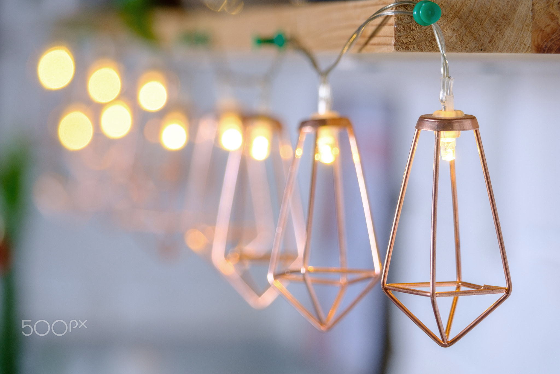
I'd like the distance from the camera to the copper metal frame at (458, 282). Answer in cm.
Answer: about 23.0 centimeters
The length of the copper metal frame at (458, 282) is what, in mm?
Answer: about 66 millimeters
